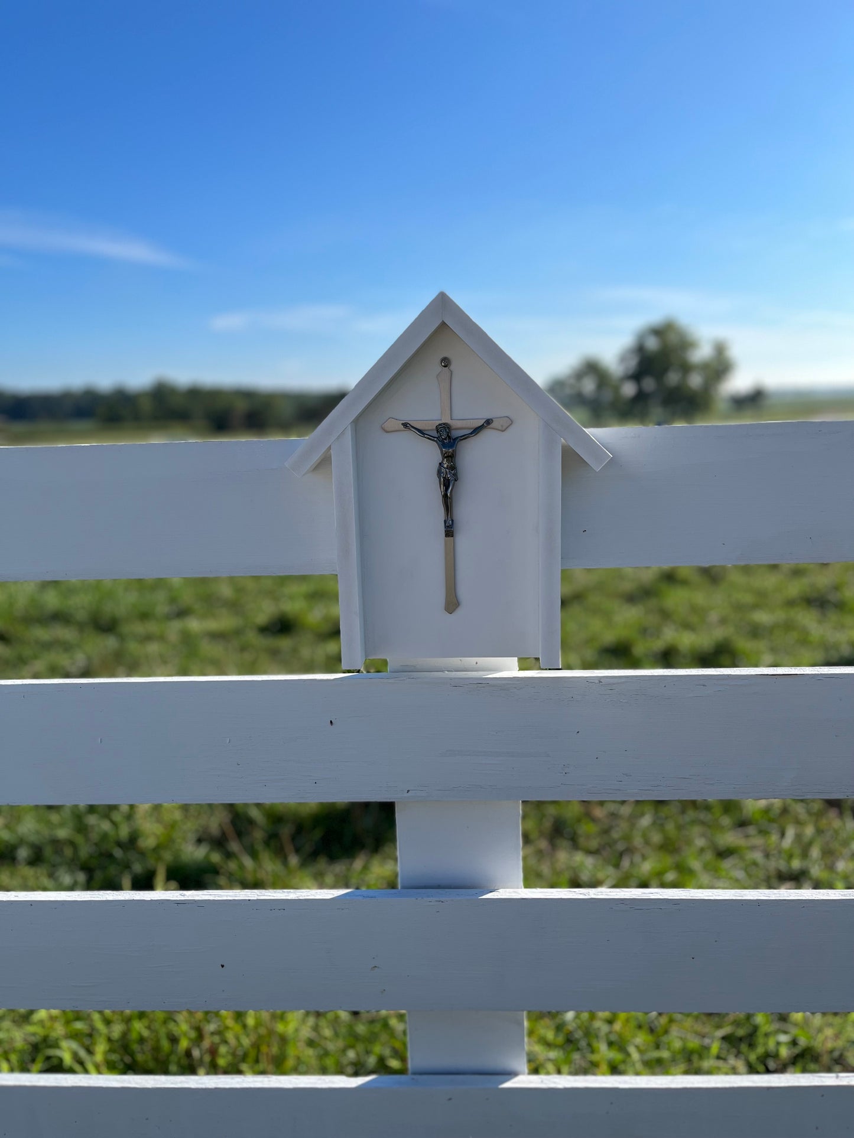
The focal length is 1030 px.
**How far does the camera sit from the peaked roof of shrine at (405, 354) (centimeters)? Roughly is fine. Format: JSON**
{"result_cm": 106}

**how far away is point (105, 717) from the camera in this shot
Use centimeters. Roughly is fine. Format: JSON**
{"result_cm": 120}

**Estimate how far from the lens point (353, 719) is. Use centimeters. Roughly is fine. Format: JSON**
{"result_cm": 118}

